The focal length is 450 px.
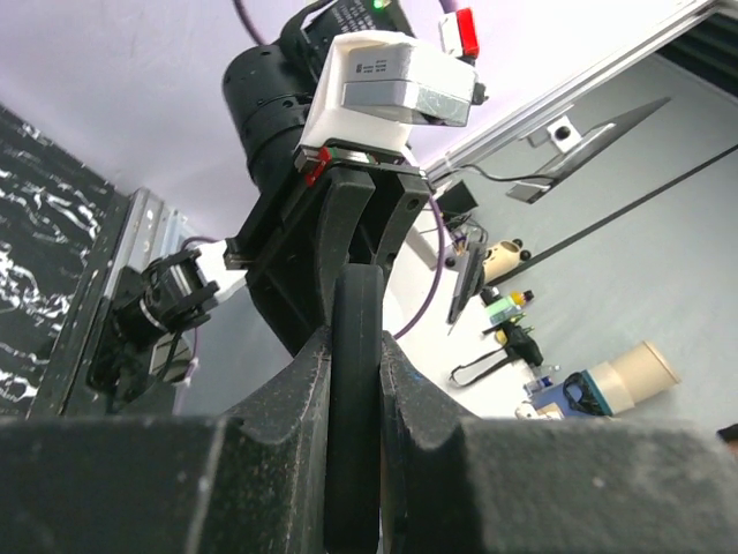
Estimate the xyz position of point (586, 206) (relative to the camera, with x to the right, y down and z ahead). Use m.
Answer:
(1.471, -0.486, 2.924)

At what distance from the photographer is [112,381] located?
0.526 meters

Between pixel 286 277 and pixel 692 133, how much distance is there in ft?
11.366

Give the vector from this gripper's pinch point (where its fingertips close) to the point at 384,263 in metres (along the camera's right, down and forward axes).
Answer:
(0.015, -0.027, 0.092)

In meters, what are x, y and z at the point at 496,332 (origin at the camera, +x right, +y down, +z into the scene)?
(0.768, 0.295, 2.553)

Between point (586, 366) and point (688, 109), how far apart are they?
6.195 feet

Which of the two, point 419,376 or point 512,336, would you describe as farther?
point 512,336

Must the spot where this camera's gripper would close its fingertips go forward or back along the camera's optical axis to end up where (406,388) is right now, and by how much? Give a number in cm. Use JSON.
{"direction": "back", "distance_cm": 5.8}

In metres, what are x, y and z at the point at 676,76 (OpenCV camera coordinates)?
(2.176, -1.404, 3.074)

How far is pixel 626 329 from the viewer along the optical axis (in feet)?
7.967

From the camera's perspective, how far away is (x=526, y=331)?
2.632 metres

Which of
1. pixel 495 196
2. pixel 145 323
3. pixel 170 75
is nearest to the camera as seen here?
pixel 145 323

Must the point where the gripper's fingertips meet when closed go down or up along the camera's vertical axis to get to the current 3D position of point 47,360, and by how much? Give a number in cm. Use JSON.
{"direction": "down", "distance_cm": 6.7}

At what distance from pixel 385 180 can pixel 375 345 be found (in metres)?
0.129

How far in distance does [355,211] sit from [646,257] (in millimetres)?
2880

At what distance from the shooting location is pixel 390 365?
10.5cm

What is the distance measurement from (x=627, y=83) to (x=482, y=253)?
326.1 cm

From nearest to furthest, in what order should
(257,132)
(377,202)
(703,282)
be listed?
1. (377,202)
2. (257,132)
3. (703,282)

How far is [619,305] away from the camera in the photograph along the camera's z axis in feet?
8.234

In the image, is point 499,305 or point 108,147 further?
point 499,305

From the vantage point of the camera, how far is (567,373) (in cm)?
246.7

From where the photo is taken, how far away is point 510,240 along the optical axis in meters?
3.072

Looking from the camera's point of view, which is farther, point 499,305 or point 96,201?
point 499,305

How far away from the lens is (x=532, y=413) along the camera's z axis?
2231mm

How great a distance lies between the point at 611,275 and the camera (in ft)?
8.595

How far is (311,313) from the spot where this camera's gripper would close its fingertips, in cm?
9.0

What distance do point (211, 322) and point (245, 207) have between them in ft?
0.737
